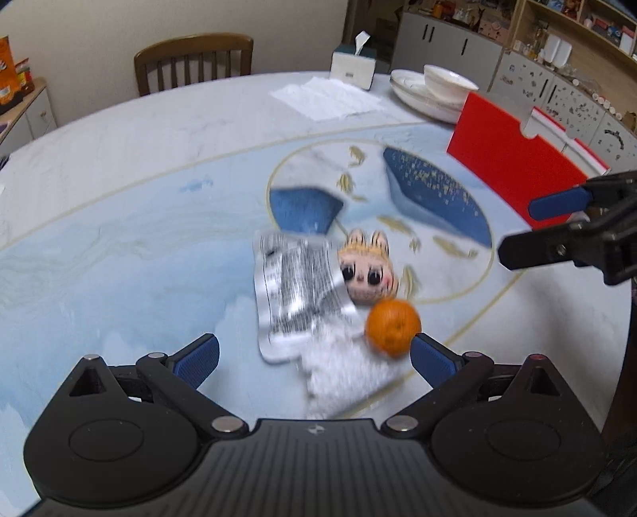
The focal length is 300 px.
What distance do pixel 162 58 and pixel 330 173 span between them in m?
0.999

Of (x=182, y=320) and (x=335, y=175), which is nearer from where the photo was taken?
(x=182, y=320)

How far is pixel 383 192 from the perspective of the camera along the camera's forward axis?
310mm

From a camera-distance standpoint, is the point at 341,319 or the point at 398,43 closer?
the point at 341,319

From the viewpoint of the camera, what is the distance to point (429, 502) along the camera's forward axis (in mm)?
36

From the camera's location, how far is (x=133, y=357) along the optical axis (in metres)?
0.167

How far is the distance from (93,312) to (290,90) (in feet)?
1.538

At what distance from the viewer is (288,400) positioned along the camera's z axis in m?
0.167

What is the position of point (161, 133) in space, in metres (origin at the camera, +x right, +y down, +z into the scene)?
(-0.216, -0.184, 0.347)

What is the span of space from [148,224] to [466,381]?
0.882ft

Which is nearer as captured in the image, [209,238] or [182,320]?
[182,320]

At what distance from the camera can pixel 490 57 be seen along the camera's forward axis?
1.461 meters

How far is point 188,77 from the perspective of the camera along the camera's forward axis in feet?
3.059

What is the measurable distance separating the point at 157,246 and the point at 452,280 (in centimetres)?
25.8

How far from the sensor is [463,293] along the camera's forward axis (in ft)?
0.774

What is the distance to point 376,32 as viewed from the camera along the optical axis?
2195 mm

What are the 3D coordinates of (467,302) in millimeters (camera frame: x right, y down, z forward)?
(130, 32, 231)
